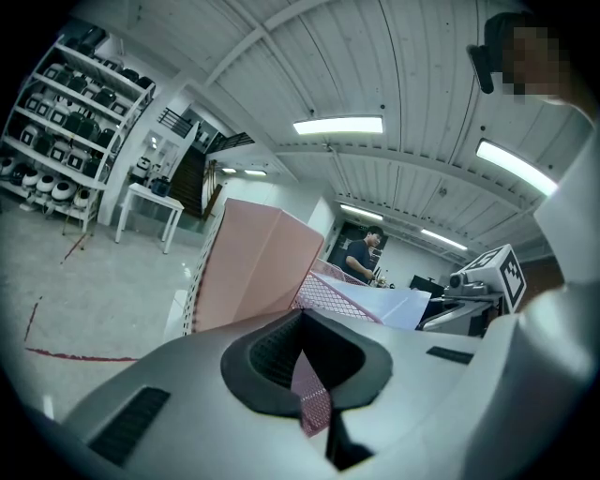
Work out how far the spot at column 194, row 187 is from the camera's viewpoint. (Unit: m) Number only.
4.185
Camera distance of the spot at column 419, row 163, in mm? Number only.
1467
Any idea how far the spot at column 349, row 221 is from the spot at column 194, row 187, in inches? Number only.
220.3
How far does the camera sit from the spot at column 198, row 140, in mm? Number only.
6122
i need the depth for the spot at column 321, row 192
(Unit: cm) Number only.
361.5
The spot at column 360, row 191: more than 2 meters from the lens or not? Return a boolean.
True
